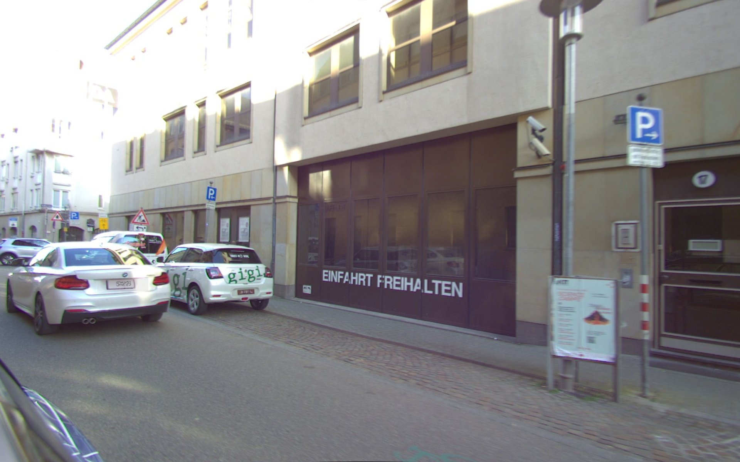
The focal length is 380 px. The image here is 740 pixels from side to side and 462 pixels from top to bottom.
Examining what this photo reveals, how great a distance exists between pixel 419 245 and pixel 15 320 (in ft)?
26.1

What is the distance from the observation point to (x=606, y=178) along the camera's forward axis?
6.08 meters

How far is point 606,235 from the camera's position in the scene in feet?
19.8

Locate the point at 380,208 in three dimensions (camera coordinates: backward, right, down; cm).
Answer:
(-983, 42, -53)

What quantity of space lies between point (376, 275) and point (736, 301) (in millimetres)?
6619

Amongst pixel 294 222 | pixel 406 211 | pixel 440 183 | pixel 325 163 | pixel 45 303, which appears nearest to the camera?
pixel 45 303

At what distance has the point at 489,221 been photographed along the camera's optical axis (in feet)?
25.5

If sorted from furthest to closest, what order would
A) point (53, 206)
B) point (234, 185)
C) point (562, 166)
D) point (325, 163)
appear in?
point (53, 206) > point (234, 185) > point (325, 163) > point (562, 166)

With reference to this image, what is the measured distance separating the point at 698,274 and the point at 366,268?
22.0ft

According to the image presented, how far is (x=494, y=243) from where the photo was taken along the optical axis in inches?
306

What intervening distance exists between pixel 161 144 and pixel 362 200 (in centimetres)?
1254

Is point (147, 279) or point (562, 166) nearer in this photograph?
point (147, 279)

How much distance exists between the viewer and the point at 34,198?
29.7 m

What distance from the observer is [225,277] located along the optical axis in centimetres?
794

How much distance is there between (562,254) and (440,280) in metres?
2.74

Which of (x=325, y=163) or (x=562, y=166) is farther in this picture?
(x=325, y=163)

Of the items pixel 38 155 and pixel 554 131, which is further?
pixel 38 155

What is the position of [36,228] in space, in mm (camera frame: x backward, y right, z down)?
(-29304, -24960, -112)

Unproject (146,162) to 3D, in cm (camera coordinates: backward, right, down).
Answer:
(-1895, -1075, -321)

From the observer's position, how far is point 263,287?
8.56m

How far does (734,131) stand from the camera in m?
5.02

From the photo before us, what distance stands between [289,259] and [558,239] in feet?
25.8

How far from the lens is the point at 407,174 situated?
922cm
